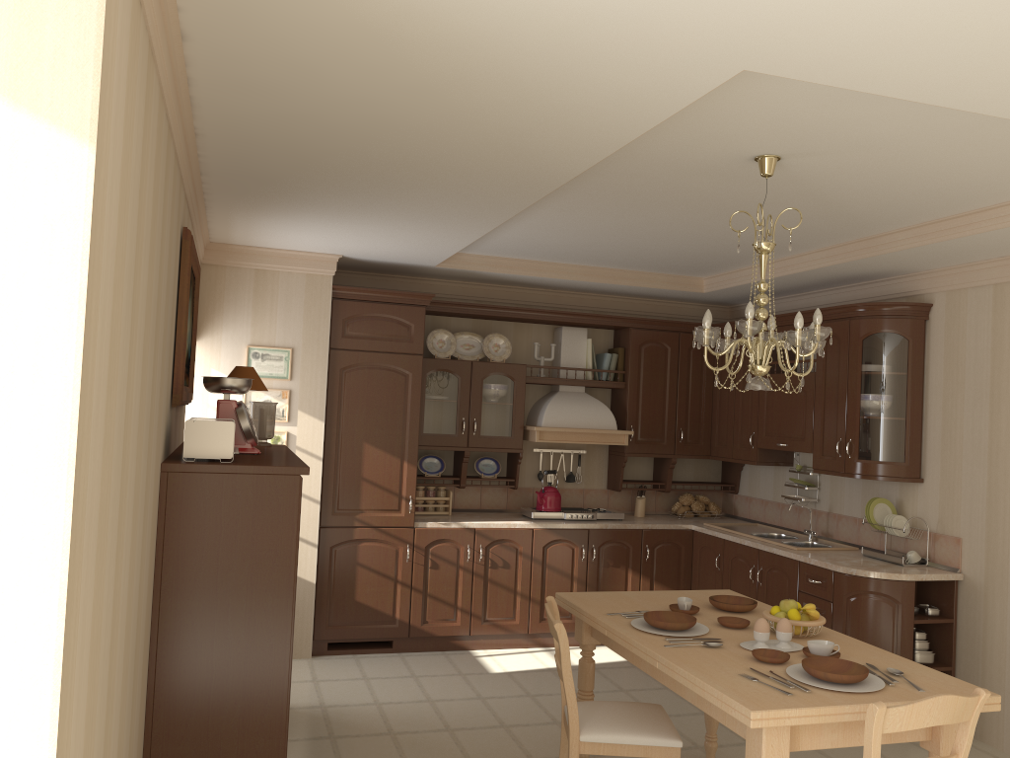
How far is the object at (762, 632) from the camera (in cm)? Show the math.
Edges: (761, 617), (761, 643)
Physical size ≈ 9.3 cm
Size in the image = 643 - 617 = 26 px
Focal length ≈ 870 px
Depth = focal length · physical size / size in the image = 870 · 9.3 / 26 = 311.2 cm
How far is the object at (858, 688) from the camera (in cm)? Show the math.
Edges: (786, 673), (884, 686)
Physical size ≈ 31.8 cm
Size in the image = √((884 - 786)² + (686 - 673)²) = 99 px
Depth = focal length · physical size / size in the image = 870 · 31.8 / 99 = 279.5 cm
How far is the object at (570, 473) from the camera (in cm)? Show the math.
Edges: (570, 453), (573, 483)
Physical size ≈ 22.6 cm
Size in the image = √((573 - 570)² + (483 - 453)²) = 30 px
Depth = focal length · physical size / size in the image = 870 · 22.6 / 30 = 655.4 cm
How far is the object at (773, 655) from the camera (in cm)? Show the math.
Edges: (751, 653), (789, 659)
Physical size ≈ 13.1 cm
Size in the image = √((789 - 751)² + (659 - 653)²) = 38 px
Depth = focal length · physical size / size in the image = 870 · 13.1 / 38 = 299.9 cm
